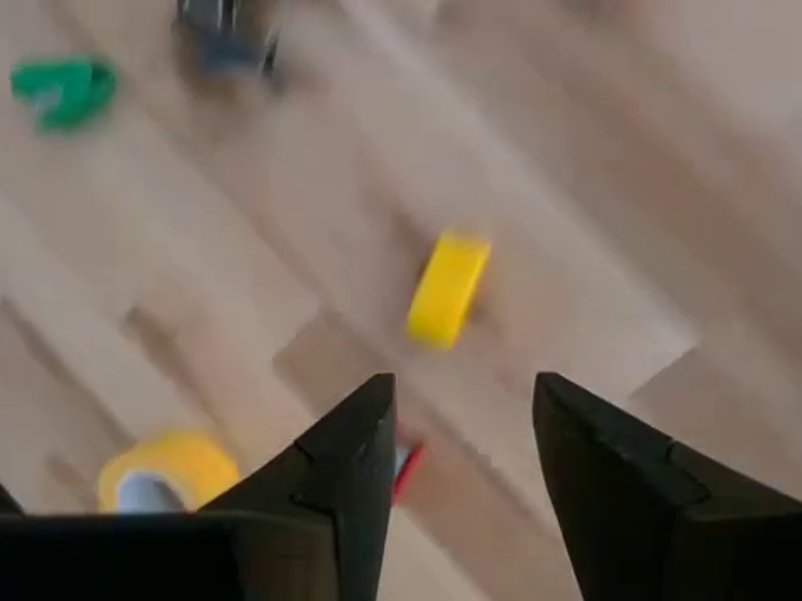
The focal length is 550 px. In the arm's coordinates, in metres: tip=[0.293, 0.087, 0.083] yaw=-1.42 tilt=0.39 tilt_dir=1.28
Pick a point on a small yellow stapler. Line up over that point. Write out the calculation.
Small yellow stapler: pixel (450, 286)
Where the gripper would land: (540, 306)
Error right in the picture ≈ -0.027 m
Error up in the picture ≈ 0.010 m
Picture right, in the arm's axes = (cos(yaw), sin(yaw)) = (cos(-1.42), sin(-1.42)) = (0.150, -0.989)
Picture up, in the arm's axes = (-sin(yaw), cos(yaw)) = (0.989, 0.150)
Move = error right * picture right + error up * picture up = -0.027 * (0.150, -0.989) + 0.010 * (0.989, 0.150) = (0.006, 0.028) m
Goal = tip + move = (0.293, 0.087) + (0.006, 0.028) = (0.299, 0.115) m
Distance to move = sqrt(0.006^2 + 0.028^2) = 0.029 m
Lined up before moving (within 0.02 m)? 0.029 >= 0.02, so no
